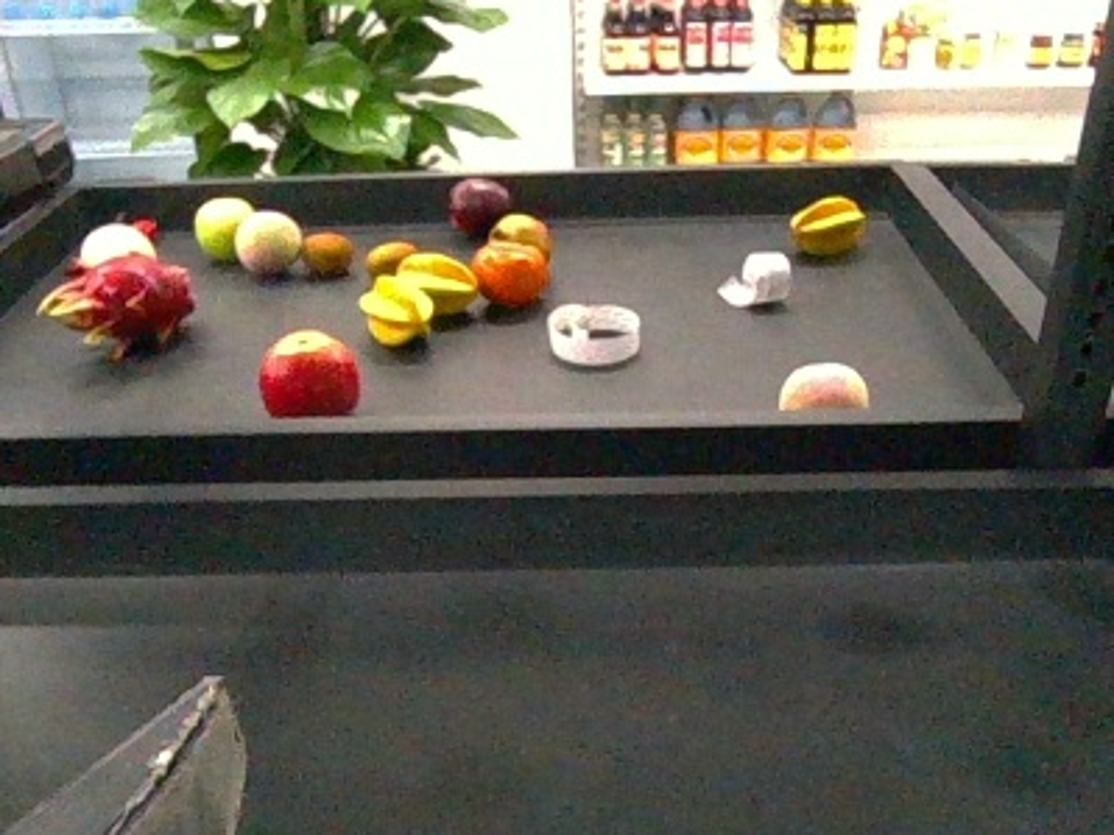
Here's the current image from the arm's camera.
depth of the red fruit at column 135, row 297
Roughly 119.7cm
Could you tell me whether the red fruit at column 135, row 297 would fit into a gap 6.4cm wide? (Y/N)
N
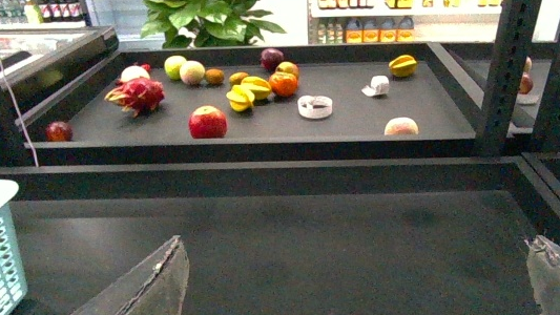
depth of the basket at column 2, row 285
Roughly 58.4cm
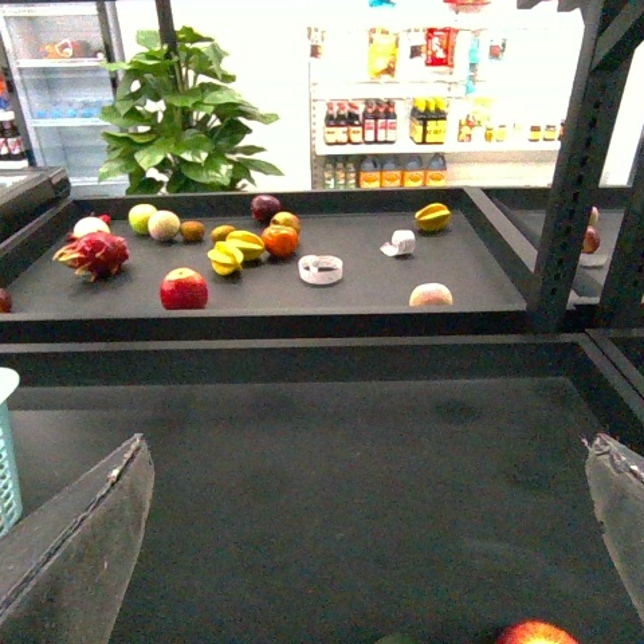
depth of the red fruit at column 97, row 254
Roughly 119.3cm
